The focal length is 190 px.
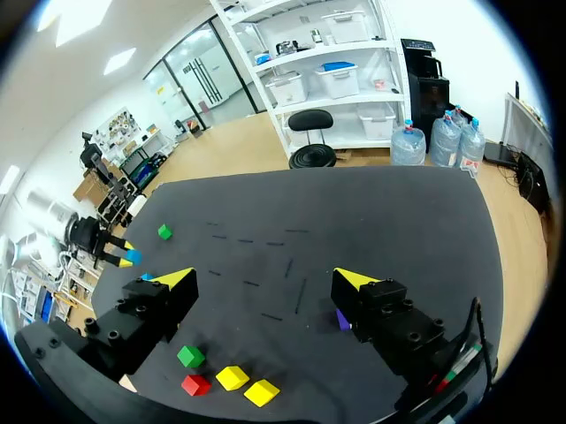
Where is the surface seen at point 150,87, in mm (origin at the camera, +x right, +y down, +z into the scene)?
(-3313, -3288, 3549)

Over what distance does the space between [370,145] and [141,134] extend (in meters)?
5.584

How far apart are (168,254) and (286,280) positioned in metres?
0.340

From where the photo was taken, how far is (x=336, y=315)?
0.214 m

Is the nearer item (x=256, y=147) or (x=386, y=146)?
(x=386, y=146)

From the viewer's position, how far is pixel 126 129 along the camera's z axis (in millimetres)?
3903

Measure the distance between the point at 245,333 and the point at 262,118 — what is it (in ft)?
11.386

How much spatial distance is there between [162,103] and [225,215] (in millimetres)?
5352

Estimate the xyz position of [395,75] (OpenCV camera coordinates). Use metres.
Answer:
(1.052, -1.109, 1.018)

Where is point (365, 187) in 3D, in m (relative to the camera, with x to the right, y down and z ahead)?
(0.190, -0.037, 0.342)

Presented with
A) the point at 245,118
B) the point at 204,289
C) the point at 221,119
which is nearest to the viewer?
the point at 204,289

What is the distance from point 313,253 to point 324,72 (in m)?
1.267

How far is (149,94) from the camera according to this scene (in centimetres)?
375.1

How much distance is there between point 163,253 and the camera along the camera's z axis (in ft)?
1.489

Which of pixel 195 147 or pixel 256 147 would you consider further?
pixel 195 147

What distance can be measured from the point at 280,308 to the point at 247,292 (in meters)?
0.068

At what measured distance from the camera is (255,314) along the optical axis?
0.853ft

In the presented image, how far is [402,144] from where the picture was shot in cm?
93.9

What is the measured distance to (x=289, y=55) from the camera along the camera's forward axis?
3.373 feet

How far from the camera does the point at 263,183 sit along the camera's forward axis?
48.0cm

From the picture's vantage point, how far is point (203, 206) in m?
0.521

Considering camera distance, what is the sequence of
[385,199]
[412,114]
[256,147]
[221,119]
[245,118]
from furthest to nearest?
[221,119] → [245,118] → [256,147] → [412,114] → [385,199]

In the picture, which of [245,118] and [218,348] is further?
[245,118]
